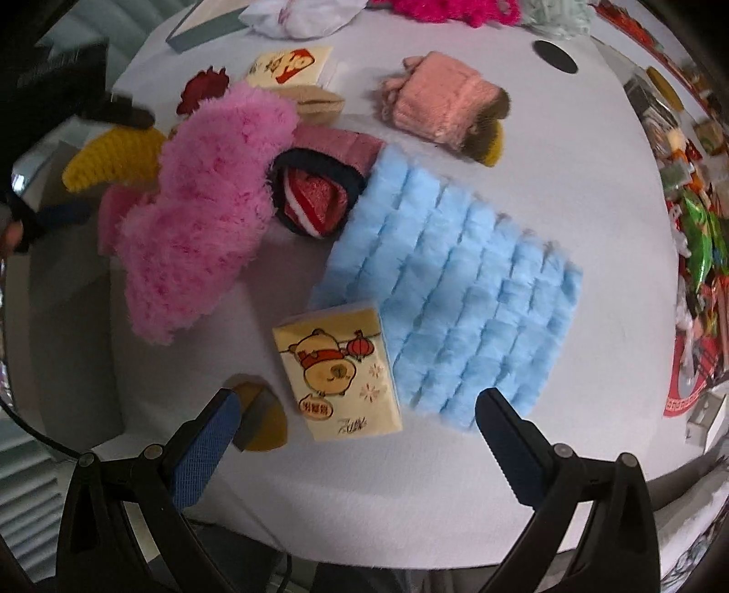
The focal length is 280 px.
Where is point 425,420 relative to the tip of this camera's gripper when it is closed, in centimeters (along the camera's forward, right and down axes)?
(2.9, 4.0, 2.9)

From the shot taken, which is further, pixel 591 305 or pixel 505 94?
pixel 591 305

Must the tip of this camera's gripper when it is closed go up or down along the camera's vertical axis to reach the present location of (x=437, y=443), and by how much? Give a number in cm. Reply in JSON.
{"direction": "down", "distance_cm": 4.6}

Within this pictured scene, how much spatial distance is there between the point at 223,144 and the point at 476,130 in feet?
0.41

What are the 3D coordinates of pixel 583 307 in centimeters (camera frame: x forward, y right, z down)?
(14.4, 15.3, -0.3)

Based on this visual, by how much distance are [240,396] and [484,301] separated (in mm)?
161

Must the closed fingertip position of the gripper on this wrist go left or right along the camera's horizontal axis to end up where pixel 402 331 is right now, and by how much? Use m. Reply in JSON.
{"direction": "right", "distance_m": 0.023}

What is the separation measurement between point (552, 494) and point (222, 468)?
217mm

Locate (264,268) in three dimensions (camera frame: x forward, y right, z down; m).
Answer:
(0.170, -0.059, -0.027)

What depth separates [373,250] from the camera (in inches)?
5.46

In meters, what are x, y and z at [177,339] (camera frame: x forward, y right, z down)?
(0.179, -0.135, 0.021)

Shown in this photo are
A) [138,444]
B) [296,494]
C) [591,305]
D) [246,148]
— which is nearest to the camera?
[246,148]

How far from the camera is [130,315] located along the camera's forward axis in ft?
0.43

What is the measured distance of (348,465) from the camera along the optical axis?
164 millimetres

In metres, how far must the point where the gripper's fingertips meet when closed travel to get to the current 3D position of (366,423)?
0.03

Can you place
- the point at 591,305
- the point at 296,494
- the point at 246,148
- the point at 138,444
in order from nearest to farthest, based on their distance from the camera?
1. the point at 246,148
2. the point at 591,305
3. the point at 296,494
4. the point at 138,444

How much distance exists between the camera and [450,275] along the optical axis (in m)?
0.15

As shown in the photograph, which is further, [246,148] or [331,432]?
[331,432]

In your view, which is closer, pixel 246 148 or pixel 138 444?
pixel 246 148

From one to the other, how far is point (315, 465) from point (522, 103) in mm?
311

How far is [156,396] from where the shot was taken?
0.605 feet

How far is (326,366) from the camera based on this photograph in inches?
5.24

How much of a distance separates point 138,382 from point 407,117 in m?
0.29

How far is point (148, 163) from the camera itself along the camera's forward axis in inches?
4.99

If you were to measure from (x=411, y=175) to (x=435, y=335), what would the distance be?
87 mm

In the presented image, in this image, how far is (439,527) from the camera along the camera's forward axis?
15.6 cm

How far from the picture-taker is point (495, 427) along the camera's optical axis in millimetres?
84
